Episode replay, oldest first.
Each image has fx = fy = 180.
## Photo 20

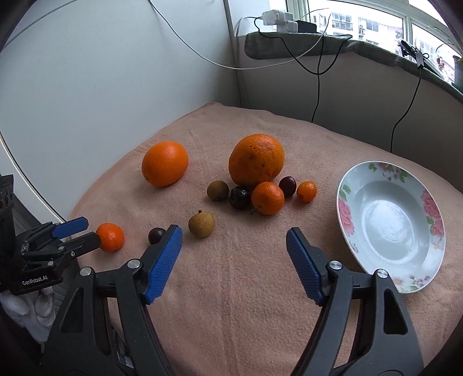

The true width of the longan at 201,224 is 3 cm.
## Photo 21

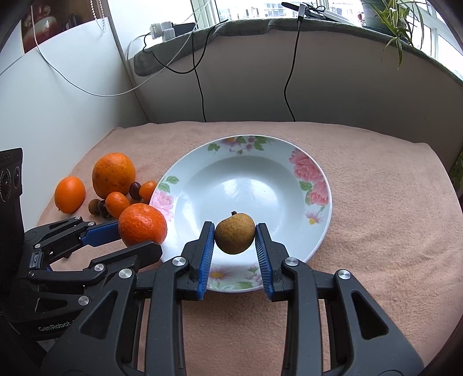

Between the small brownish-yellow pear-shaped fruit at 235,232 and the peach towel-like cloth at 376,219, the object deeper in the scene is the peach towel-like cloth.
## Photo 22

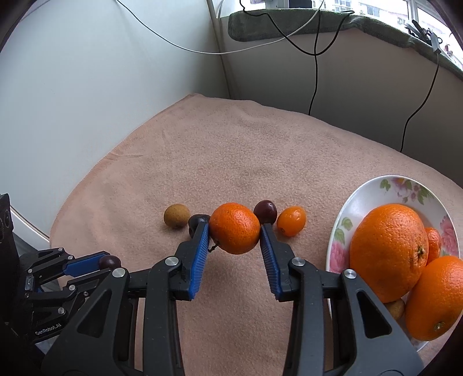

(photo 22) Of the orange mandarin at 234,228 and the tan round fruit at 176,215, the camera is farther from the tan round fruit.
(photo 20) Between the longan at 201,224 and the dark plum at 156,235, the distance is 5 cm.
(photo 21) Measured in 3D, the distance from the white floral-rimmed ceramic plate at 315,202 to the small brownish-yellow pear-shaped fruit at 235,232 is 8 cm.
